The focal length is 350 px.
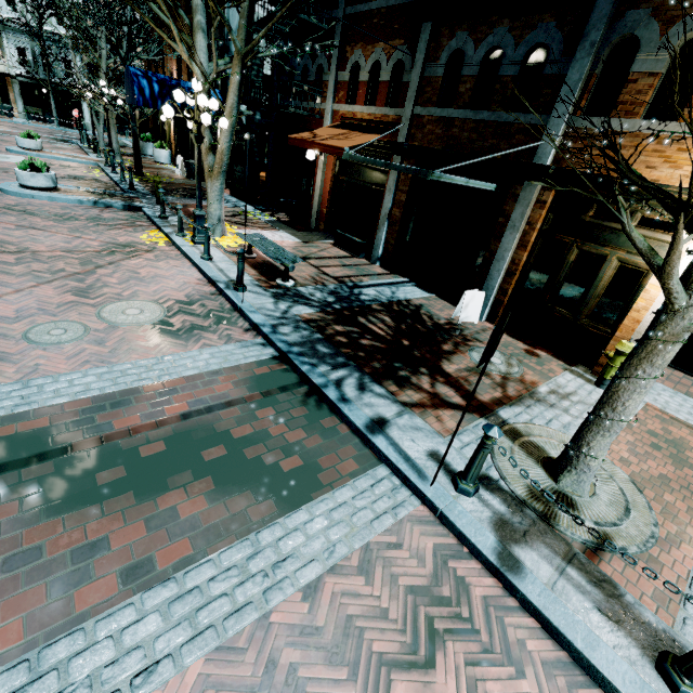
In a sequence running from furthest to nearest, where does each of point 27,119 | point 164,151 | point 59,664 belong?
point 27,119, point 164,151, point 59,664

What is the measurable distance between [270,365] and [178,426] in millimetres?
1696

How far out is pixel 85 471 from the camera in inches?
130

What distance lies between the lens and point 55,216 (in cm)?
981

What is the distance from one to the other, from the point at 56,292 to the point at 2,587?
207 inches

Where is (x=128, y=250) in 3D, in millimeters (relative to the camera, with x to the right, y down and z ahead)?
(-5352, -2351, 8500)

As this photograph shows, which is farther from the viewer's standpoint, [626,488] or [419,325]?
[419,325]

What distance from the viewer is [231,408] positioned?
439cm

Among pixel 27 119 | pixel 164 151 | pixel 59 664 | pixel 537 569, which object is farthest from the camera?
pixel 27 119

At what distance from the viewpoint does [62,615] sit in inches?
93.0

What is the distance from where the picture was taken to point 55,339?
495cm

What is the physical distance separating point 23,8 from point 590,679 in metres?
48.8

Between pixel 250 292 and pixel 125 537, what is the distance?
17.1 ft

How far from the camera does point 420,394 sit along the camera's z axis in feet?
17.2

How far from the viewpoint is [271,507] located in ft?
10.9

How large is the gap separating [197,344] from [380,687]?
4.71m

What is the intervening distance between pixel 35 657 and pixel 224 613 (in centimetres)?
112

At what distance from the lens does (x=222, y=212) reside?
10242mm

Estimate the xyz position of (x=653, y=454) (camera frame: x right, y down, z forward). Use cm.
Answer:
(445, 156, 503)

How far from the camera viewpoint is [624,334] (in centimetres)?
641

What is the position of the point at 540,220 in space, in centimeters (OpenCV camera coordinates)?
(404, -262, 720)

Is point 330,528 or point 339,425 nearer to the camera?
point 330,528

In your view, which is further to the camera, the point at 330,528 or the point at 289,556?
the point at 330,528
